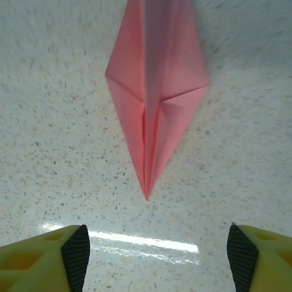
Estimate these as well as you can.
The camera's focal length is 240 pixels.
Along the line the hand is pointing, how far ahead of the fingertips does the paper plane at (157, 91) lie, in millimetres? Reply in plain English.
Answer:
In the pointing direction, the distance still to close between the jaws and the paper plane at (157, 91) is 172 millimetres.
